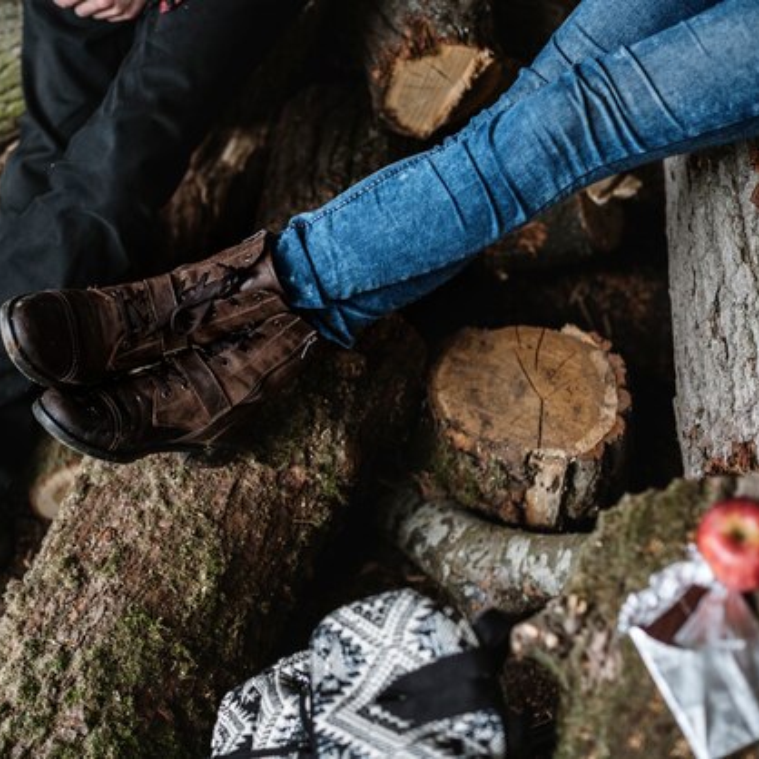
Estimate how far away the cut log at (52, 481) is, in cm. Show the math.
Endpoints: (70, 449), (37, 515)
True span ≈ 21.4 cm
Apparent span = sqrt((70 - 37)^2 + (515 - 449)^2) = 74 px
Focal length ≈ 1000 px
Depth = focal length * true span / apparent span = 1000 * 21.4 / 74 = 289.2 cm
